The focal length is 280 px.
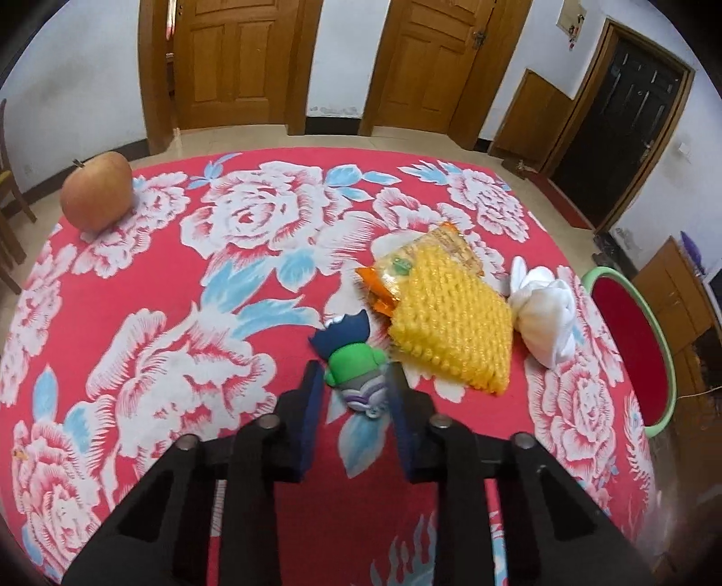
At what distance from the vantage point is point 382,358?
0.427 feet

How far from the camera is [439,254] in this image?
0.444 feet

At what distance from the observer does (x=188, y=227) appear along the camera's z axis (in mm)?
172

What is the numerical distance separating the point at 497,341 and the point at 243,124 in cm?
197.1

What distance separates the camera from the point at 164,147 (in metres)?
1.201

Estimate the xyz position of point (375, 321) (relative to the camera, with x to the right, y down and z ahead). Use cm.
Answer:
(1.0, 1.3, 15.5)

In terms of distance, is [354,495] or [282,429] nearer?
[282,429]

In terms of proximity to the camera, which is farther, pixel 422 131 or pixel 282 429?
pixel 422 131

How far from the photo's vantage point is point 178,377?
11.4 centimetres

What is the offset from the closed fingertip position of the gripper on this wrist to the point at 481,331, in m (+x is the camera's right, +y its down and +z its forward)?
(0.064, -0.017, 0.002)

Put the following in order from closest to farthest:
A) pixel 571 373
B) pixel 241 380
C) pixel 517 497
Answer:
1. pixel 517 497
2. pixel 241 380
3. pixel 571 373

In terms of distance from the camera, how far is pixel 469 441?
0.222ft

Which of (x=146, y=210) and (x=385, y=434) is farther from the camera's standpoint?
(x=146, y=210)

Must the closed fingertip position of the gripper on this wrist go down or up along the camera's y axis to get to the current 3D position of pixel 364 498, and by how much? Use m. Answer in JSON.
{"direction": "down", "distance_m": 0.054}

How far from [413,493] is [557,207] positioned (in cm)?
236.9

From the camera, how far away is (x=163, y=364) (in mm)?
116

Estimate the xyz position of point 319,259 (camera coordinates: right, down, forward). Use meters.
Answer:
(-0.024, -0.025, 0.174)

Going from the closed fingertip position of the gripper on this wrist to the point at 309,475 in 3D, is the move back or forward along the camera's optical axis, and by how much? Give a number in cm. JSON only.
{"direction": "back", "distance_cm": 2.8}

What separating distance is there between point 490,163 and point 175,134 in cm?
234.1

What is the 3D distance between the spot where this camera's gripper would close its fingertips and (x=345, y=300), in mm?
45

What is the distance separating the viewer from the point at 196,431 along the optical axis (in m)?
0.102

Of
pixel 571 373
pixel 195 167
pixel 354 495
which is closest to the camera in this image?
pixel 354 495

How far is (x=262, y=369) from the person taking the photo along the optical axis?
12.7 centimetres

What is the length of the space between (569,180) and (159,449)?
305.2 cm

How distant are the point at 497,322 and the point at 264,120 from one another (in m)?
1.919

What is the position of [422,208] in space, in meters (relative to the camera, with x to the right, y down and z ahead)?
(0.057, -0.079, 0.231)

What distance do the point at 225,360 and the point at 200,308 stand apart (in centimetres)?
3.7
